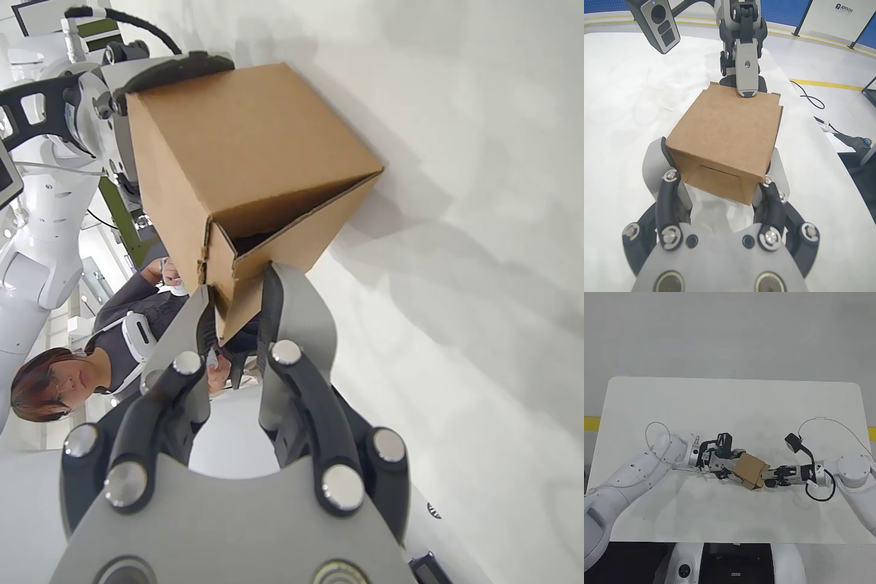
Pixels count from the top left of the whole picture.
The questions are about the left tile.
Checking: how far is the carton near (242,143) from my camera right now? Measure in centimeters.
I'd estimate 10.7 cm.
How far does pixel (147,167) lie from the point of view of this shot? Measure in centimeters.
Pixel (147,167) sits about 12.5 cm away.
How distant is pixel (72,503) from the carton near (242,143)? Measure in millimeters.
Just about 119 mm.
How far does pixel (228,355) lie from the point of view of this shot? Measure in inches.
Close to 34.5 in.
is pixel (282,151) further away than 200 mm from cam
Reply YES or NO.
NO.
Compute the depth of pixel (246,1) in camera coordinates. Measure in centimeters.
The depth is 14.6 cm.
